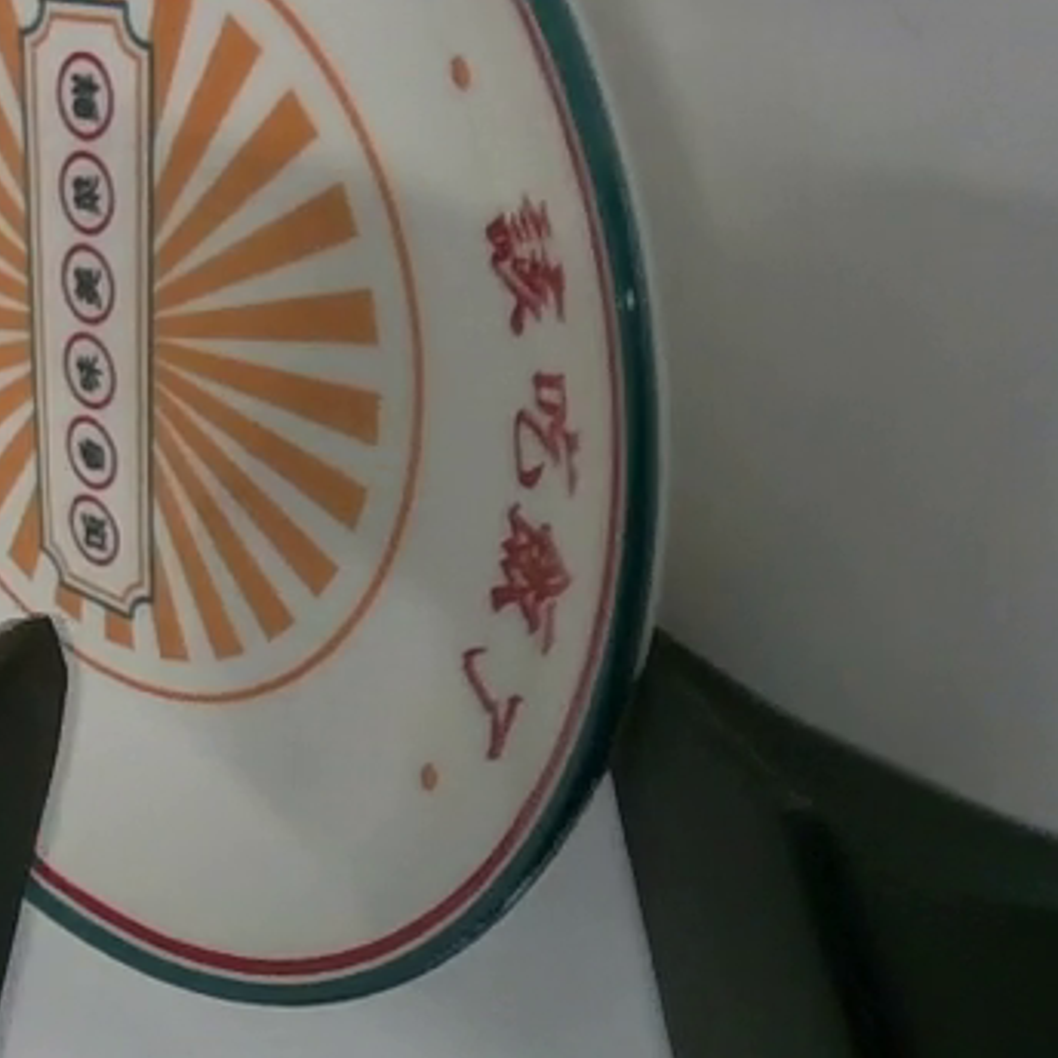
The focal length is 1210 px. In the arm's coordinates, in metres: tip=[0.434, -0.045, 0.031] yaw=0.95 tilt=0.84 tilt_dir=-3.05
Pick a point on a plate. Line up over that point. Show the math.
Plate: pixel (161, 226)
Spot straight below the gripper: (396, 611)
Offset right in the picture ≈ -0.040 m
Offset up in the picture ≈ 0.049 m
Picture right, in the arm's axes = (cos(yaw), sin(yaw)) = (cos(0.95), sin(0.95)) = (0.582, 0.813)
Picture up, in the arm's axes = (-sin(yaw), cos(yaw)) = (-0.813, 0.582)
Move = offset right · picture right + offset up · picture up = -0.040 · (0.582, 0.813) + 0.049 · (-0.813, 0.582) = (-0.063, -0.004) m
Goal = tip + move = (0.434, -0.045) + (-0.063, -0.004) = (0.371, -0.049) m
Length of the move = √((-0.063)² + (-0.004)²) = 0.063 m
Lined up already (within 0.02 m)? 0.063 ≥ 0.02, so no
